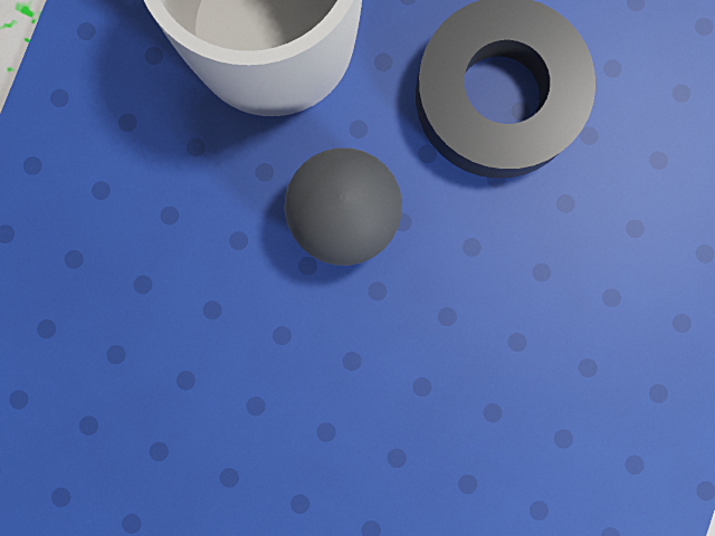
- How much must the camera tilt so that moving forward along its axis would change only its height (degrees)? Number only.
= 4
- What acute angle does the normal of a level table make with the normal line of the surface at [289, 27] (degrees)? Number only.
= 0
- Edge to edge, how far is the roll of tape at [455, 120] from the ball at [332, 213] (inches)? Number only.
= 0.9
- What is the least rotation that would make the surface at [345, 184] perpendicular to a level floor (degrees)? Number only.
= 79
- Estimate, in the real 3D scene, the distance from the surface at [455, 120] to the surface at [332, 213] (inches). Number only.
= 2.5
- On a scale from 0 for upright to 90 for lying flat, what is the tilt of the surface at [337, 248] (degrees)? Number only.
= 37
